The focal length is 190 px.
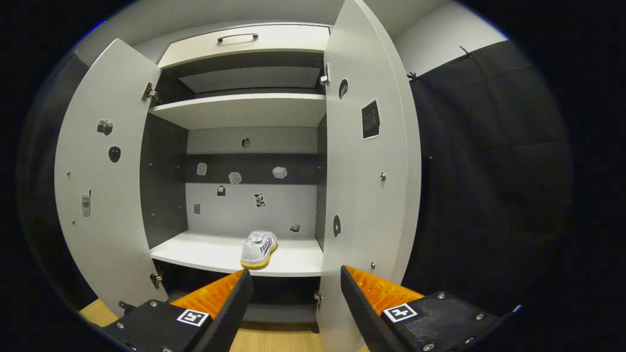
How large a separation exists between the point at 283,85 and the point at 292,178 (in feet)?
1.335

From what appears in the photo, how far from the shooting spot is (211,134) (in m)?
0.624

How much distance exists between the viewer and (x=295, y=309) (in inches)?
17.51

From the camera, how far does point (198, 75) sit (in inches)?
17.53

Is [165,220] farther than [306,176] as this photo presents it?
No

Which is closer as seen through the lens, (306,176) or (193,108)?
(193,108)

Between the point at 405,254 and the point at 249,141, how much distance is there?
0.647 meters

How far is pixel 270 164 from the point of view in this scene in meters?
0.660

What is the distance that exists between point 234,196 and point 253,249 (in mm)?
321

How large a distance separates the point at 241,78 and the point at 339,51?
41.8 centimetres

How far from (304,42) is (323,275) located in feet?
2.172

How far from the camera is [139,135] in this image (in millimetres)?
309

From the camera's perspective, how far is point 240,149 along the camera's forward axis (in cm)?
64.4

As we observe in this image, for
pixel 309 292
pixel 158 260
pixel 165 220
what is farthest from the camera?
pixel 309 292

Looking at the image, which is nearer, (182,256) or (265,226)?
(182,256)

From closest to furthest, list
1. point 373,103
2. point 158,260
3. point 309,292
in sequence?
1. point 373,103
2. point 158,260
3. point 309,292

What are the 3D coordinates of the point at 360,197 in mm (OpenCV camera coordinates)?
(55, 28, 210)

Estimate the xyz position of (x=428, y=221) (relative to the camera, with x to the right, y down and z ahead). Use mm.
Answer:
(596, 250, 794)

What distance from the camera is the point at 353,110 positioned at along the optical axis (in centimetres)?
23.0

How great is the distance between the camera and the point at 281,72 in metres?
0.528

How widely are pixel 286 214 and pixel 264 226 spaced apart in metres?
0.099

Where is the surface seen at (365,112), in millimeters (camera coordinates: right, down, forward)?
(61, -80, 193)

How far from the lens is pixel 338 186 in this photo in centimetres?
30.0
